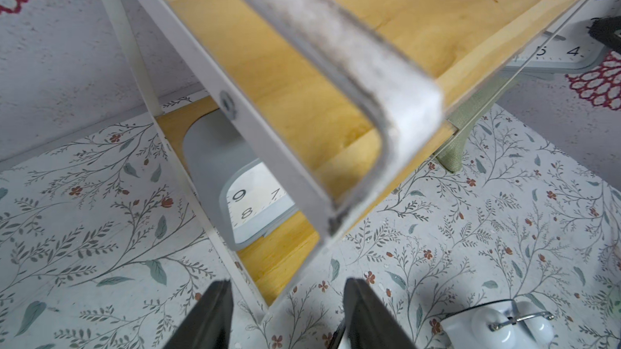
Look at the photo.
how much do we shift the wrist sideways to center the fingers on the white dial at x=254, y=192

Left 2.3 centimetres

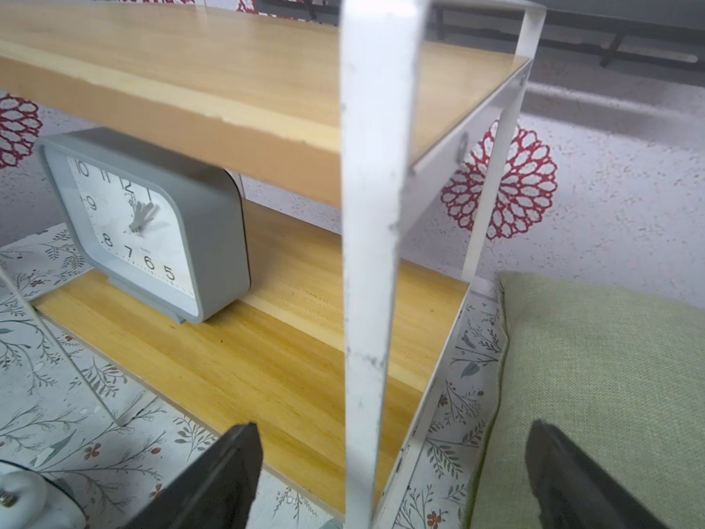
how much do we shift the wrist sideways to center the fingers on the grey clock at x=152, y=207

Left 16.1 centimetres

